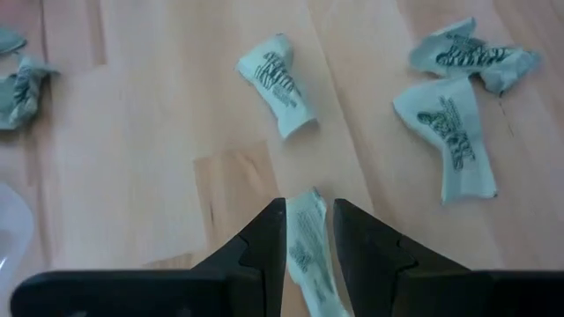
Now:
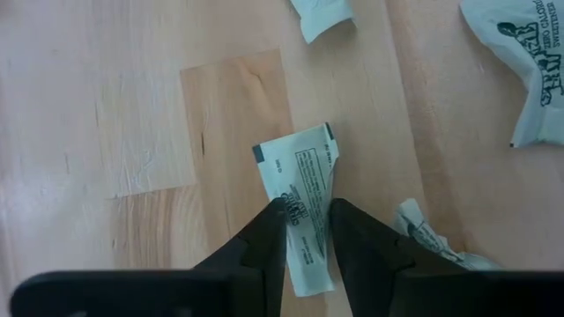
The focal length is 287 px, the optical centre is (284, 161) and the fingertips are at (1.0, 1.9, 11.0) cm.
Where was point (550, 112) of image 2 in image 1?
[464, 173]
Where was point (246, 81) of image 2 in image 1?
[243, 165]
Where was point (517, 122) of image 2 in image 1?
[441, 183]
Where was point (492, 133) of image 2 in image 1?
[428, 191]
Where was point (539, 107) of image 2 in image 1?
[454, 171]
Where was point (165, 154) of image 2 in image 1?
[183, 224]
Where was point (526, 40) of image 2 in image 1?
[438, 124]
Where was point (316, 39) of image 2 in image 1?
[290, 134]
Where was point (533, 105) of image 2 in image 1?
[449, 170]
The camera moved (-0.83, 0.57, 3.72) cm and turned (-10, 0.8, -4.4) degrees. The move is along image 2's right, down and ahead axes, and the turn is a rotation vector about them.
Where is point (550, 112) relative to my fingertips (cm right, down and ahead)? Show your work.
Match in image 1: (464, 173)
Lens distortion: small
With the camera's turn undone = (464, 173) rotated by (10, -0.8, 4.4) degrees = (460, 136)
Parallax in x = 460 − 550 = -90 px
Pixels from centre = 460 − 284 = 176 px
Depth = (focal length × move right − pixels from centre × move ahead) ÷ parallax = (287 × (-0.83) − 176 × 3.72) ÷ (-90) = (-238.21 − 654.72) ÷ (-90) = -892.93 ÷ (-90) = 9.9 cm
Right of the camera = (x − centre x) × depth ÷ focal length = (550 − 284) × 9.9 ÷ 287 = 9.2 cm
Down from the camera = (y − centre y) × depth ÷ focal length = (112 − 161) × 9.9 ÷ 287 = -1.7 cm
From the fingertips = (right, down, depth) − fingertips = (9.2, -1.7, 9.9) − (1.0, 1.9, 11.0) = (8.2, -3.6, -1.1) cm
If I closed now, would that point be between the fingertips? no
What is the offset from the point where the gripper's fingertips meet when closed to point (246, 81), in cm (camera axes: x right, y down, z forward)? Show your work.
Match in image 1: (243, 165)
Lens distortion: small
With the camera's turn undone = (243, 165) rotated by (10, -0.8, 4.4) degrees = (240, 111)
Parallax in y = 111 − 81 = 30 px
Pixels from centre = 111 − 161 = -50 px
Depth = (focal length × move down − pixels from centre × move ahead) ÷ parallax = (287 × 0.57 − (-50) × 3.72) ÷ 30 = (163.59 − (-186)) ÷ 30 = 349.59 ÷ 30 = 11.7 cm
Right of the camera = (x − centre x) × depth ÷ focal length = (246 − 284) × 11.7 ÷ 287 = -1.5 cm
Down from the camera = (y − centre y) × depth ÷ focal length = (81 − 161) × 11.7 ÷ 287 = -3.3 cm
From the fingertips = (right, down, depth) − fingertips = (-1.5, -3.3, 11.7) − (1.0, 1.9, 11.0) = (-2.5, -5.2, 0.7) cm
If I closed now, would that point be between the fingertips? no
